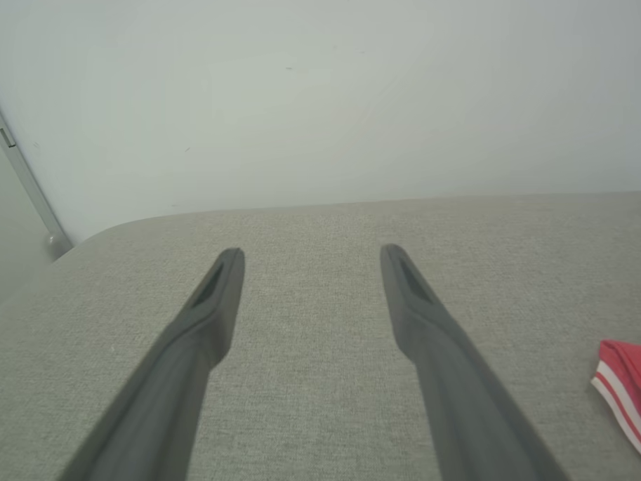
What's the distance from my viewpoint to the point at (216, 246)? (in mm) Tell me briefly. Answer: Its depth is about 386 mm.
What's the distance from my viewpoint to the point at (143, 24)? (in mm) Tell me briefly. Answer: Its depth is about 525 mm.
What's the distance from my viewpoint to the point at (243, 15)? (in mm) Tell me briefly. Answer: Its depth is about 504 mm.
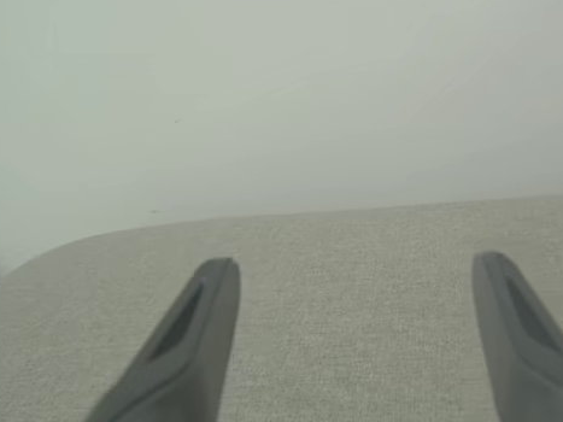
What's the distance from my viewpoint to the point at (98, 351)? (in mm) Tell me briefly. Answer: Its depth is about 374 mm.
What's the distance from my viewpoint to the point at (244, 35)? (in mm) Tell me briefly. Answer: Its depth is about 641 mm.
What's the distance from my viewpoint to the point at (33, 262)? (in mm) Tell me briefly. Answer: Its depth is about 568 mm.
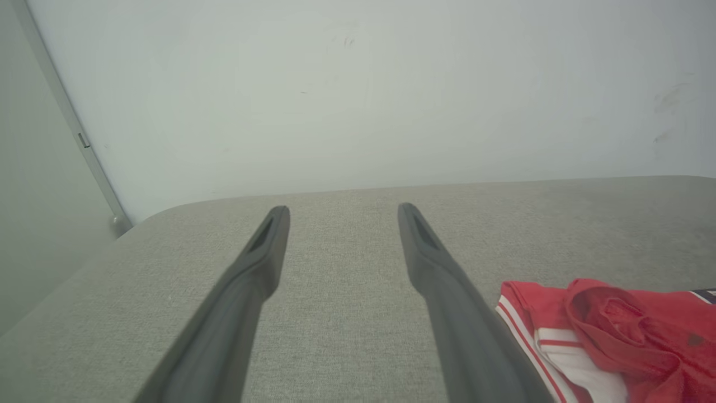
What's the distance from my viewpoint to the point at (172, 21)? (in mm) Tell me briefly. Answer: Its depth is about 534 mm.
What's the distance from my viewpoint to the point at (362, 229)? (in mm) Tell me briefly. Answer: Its depth is about 366 mm.
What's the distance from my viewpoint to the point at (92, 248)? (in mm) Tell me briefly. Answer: Its depth is about 660 mm.
